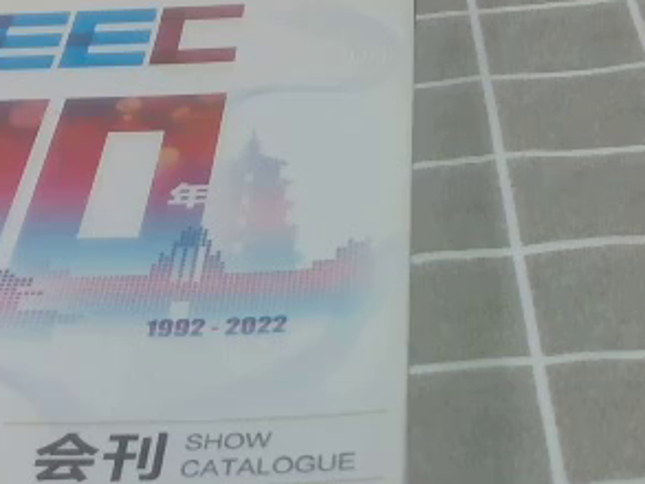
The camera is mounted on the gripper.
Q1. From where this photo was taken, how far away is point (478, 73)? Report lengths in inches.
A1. The camera is 15.6 inches from point (478, 73).

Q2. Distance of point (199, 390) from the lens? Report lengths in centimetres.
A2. 29.7 centimetres.

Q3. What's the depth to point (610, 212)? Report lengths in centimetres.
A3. Point (610, 212) sits about 34.1 centimetres away.

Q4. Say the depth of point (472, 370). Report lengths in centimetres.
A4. Somewhere near 30.3 centimetres.

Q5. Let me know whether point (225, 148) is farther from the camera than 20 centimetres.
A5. yes

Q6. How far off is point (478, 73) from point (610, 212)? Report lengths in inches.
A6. Close to 2.9 inches.

